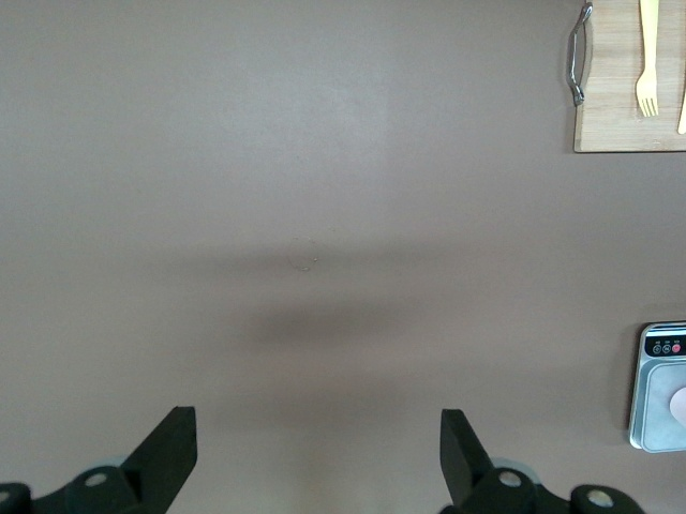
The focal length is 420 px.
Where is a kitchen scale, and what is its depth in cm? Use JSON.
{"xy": [662, 390], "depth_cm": 59.9}
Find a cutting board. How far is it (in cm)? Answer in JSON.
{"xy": [631, 86], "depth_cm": 53.0}
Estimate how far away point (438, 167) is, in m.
0.542
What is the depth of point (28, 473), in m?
0.594
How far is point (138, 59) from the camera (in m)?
0.490
